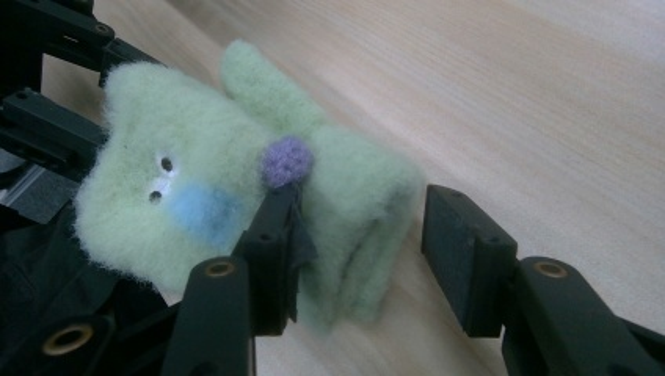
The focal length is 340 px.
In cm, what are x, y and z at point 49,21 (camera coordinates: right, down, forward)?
(-11.6, -6.8, 13.9)

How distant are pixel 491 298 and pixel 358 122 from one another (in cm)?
9.3

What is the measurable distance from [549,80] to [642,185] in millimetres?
48

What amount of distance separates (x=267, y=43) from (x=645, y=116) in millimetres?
162

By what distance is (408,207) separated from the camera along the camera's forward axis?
0.116 meters

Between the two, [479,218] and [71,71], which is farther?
[71,71]

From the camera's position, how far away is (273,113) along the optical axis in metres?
0.123

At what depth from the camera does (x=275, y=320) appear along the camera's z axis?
0.236ft

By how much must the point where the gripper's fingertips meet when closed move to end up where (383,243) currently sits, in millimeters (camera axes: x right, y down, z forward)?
(9, 13, 4)

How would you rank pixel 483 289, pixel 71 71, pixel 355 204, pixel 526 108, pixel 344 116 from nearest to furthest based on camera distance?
pixel 483 289 < pixel 355 204 < pixel 526 108 < pixel 344 116 < pixel 71 71

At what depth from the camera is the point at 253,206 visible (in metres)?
0.095

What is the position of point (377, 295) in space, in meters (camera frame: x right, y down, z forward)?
(0.016, 0.037, 0.117)

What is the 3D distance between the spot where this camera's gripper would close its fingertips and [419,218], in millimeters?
27

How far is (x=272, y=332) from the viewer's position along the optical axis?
73 millimetres

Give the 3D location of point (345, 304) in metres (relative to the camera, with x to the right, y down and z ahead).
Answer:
(0.005, 0.041, 0.119)

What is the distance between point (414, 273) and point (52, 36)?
0.177 meters

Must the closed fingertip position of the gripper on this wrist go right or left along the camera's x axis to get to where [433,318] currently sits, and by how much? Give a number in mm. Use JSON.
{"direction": "right", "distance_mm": 25}

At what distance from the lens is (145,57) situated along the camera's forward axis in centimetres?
15.1

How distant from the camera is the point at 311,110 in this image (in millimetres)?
123

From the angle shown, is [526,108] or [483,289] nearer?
[483,289]

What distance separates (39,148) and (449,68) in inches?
6.11

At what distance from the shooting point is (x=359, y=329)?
118 millimetres

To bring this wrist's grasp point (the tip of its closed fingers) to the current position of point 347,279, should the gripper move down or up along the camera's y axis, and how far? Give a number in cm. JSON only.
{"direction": "down", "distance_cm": 2.5}

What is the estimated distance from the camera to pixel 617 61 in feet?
0.407

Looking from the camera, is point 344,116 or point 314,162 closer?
point 314,162

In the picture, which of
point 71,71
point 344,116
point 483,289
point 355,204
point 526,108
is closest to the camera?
point 483,289
